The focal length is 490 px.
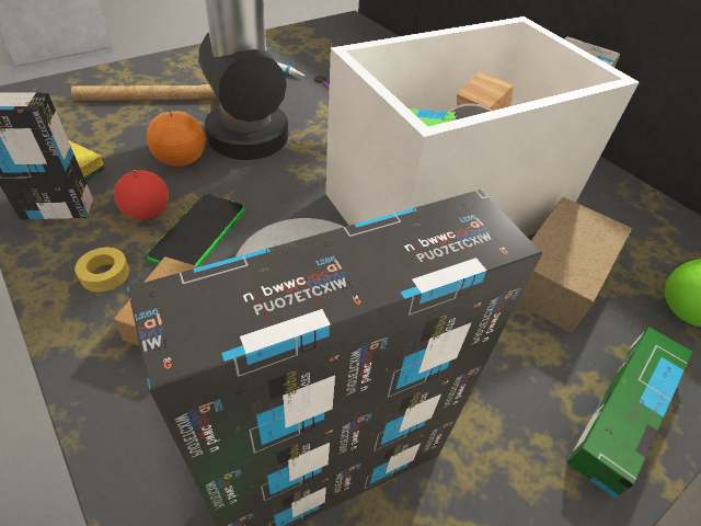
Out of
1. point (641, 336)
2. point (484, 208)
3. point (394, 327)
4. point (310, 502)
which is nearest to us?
point (394, 327)

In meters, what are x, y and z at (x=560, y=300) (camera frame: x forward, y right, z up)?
(0.567, 0.245, -0.044)

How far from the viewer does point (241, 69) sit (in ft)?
2.21

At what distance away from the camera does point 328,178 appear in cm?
70.5

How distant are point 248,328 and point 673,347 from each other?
0.52 meters

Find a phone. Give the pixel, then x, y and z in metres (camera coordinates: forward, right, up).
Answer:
(197,230), at (0.651, -0.205, 0.043)

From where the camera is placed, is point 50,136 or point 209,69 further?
point 209,69

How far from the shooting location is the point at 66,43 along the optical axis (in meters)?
2.24

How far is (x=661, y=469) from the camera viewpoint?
1.573 ft

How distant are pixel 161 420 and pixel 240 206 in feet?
1.04

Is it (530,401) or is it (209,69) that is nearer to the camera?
(530,401)

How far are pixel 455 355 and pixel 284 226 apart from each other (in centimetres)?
39.3

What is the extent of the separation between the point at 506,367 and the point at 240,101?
51.3 centimetres

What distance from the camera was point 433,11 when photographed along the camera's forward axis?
1050 millimetres

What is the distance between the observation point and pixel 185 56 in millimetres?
1002

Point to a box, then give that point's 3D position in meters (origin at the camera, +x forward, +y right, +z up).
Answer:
[630,413], at (0.477, 0.275, -0.148)

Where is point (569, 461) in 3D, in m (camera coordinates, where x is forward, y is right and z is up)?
(0.474, 0.213, -0.194)

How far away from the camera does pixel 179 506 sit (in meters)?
0.43

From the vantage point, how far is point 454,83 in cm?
68.5
